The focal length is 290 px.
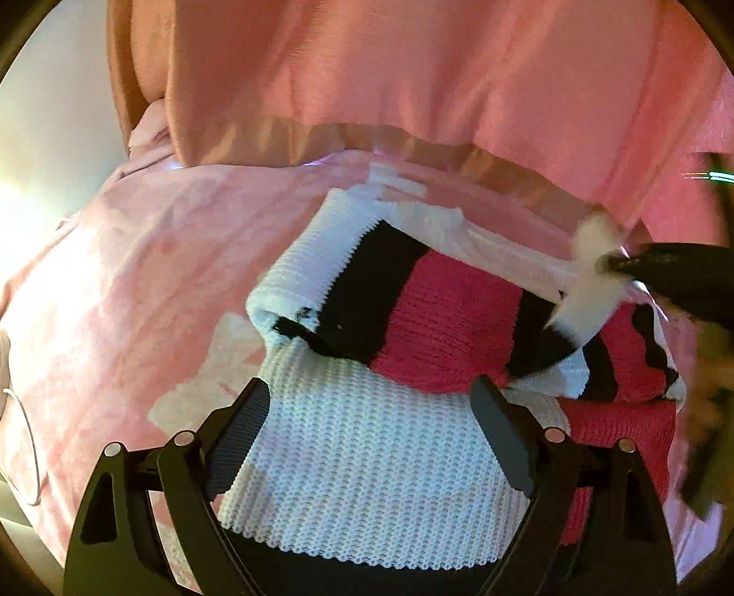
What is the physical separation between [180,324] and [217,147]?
244 mm

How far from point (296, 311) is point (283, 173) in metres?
0.231

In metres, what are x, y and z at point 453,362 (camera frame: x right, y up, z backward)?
(0.060, -0.045, -0.190)

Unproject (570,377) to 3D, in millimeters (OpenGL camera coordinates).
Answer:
(175, -69, -193)

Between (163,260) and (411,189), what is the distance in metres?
0.301

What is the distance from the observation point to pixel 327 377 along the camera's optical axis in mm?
178

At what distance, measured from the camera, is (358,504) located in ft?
0.436

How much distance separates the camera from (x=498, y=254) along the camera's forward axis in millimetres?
288

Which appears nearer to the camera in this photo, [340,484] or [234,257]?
[340,484]

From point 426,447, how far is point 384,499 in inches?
1.67

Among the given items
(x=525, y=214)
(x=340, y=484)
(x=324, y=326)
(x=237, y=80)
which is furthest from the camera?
(x=525, y=214)

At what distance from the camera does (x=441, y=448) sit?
6.21 inches

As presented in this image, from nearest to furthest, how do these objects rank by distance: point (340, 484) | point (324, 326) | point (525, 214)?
point (340, 484), point (324, 326), point (525, 214)

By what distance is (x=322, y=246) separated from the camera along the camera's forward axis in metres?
0.212

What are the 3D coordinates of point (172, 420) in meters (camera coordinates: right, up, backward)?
(-0.137, -0.087, -0.154)

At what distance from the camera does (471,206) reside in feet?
1.105

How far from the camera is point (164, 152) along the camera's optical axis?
1.030 feet

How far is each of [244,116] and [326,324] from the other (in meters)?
0.288

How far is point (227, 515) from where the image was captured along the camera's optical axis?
114 millimetres

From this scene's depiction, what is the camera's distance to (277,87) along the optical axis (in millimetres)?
251

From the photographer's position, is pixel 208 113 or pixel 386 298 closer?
pixel 386 298

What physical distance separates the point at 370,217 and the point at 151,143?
1.220 feet

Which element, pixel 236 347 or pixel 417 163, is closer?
pixel 236 347
